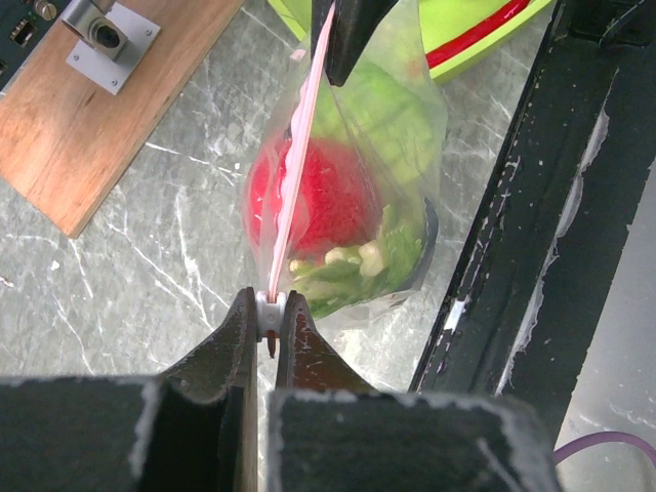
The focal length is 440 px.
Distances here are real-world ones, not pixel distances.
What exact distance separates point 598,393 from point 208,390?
0.416 m

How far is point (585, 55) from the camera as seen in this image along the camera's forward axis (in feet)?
1.434

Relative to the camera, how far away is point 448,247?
435 mm

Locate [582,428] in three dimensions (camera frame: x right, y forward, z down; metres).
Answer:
(0.215, 0.386, 0.155)

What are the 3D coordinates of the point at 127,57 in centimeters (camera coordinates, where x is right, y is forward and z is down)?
(-24.7, 52.6, -23.1)

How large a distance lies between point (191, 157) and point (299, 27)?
193 mm

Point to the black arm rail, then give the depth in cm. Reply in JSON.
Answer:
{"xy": [519, 206], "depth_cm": 42.6}

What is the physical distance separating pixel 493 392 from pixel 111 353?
15.81 inches

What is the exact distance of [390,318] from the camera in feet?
1.424

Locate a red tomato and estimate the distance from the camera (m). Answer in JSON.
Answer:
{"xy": [319, 201], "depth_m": 0.181}

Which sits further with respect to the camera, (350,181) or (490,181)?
(490,181)

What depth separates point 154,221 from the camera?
1.641ft

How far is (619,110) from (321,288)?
39.0 centimetres

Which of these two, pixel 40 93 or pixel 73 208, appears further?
pixel 40 93

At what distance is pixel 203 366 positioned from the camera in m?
0.082

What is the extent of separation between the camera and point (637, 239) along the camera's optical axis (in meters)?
0.402

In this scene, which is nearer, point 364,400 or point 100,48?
point 364,400

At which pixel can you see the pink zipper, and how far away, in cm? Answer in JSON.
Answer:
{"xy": [298, 154], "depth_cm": 14.6}

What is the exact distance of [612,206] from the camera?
410mm

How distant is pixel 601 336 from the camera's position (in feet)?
1.296
